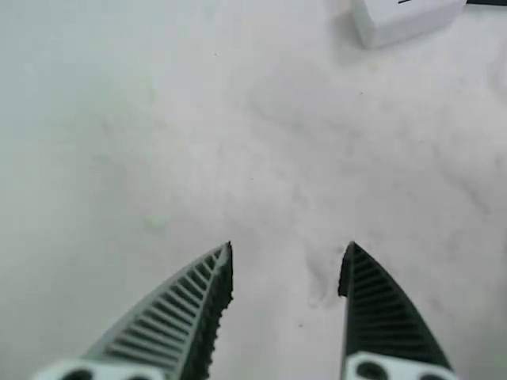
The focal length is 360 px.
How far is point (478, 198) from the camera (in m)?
0.17
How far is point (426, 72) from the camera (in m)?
0.18
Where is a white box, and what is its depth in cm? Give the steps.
Location: (404, 16)
Edges: (355, 24), (448, 24)
Size in the image = 448 - 355 = 93 px
Real size: about 4.6 cm
Depth = focal length * real size / size in the image = 360 * 4.6 / 93 = 17.8 cm
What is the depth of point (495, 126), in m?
0.17
